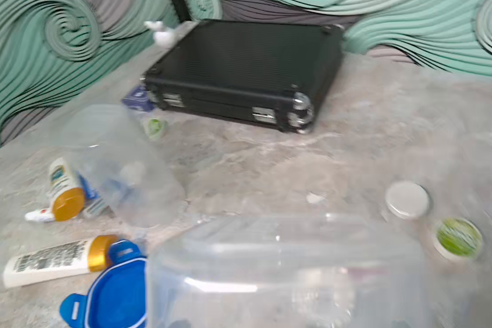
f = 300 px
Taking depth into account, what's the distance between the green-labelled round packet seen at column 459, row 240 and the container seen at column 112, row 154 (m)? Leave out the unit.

0.373

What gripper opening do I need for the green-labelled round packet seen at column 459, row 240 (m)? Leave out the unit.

0.051

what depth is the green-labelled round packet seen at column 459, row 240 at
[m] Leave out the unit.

0.325

